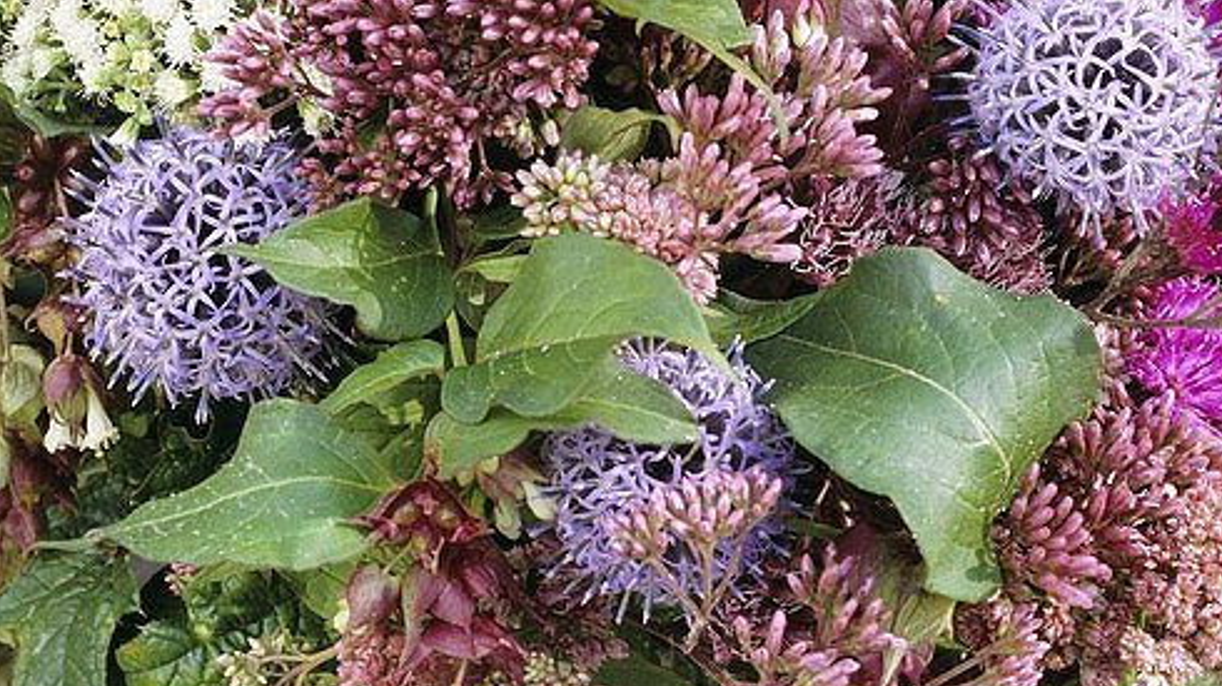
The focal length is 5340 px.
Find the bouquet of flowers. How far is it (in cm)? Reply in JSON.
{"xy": [657, 38], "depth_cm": 91.1}
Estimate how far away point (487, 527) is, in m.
0.903
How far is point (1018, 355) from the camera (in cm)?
89.6
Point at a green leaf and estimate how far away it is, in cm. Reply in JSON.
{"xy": [931, 395], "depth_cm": 89.0}
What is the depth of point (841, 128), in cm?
89.6
